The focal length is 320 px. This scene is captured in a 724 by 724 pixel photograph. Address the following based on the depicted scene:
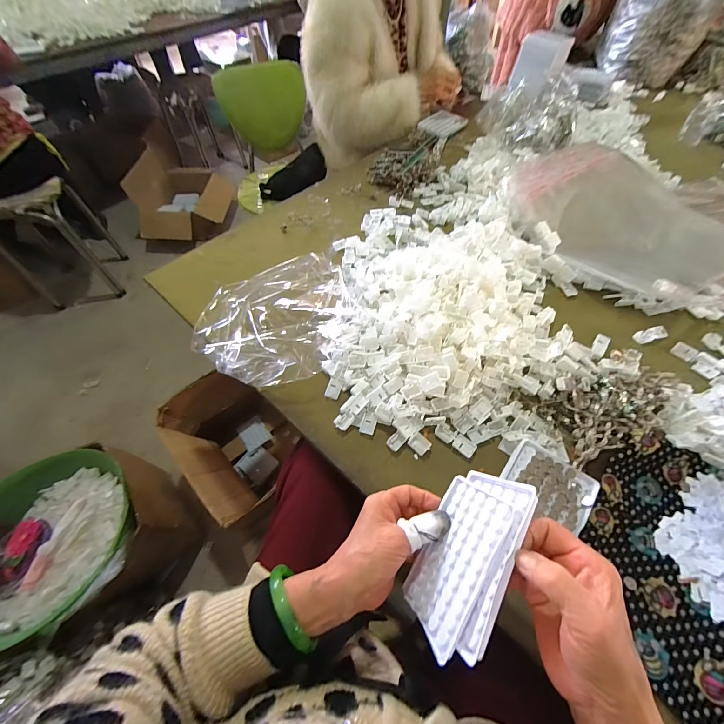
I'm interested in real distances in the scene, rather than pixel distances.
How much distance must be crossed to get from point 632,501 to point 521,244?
1.439 ft

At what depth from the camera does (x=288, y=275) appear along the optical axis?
50.1 cm

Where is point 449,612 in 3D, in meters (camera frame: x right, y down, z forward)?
(0.069, 0.197, 0.253)

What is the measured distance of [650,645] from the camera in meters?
0.314

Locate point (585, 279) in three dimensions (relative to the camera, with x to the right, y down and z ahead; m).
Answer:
(0.403, -0.149, 0.580)

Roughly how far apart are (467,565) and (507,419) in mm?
231

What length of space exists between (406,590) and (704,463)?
1.341ft

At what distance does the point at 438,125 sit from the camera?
0.919 metres

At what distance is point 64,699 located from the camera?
23.0 cm

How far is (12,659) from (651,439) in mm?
1117

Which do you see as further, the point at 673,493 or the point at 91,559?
the point at 91,559

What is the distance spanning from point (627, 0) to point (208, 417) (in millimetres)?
1913

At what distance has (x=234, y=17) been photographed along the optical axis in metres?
1.703

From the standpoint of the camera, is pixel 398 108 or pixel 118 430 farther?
pixel 118 430

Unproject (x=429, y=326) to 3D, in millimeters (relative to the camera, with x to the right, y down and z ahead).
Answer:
(94, -49, 451)

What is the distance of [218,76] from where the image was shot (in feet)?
3.725

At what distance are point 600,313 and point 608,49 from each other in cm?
122.8

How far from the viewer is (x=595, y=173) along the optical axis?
67.0cm

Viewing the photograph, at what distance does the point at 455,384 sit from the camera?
448 millimetres

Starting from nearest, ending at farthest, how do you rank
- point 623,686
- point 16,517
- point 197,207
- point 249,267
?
1. point 623,686
2. point 249,267
3. point 16,517
4. point 197,207

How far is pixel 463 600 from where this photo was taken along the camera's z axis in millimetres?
247

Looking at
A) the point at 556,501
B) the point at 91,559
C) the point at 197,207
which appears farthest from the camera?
the point at 197,207

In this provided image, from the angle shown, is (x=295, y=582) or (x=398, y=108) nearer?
(x=295, y=582)
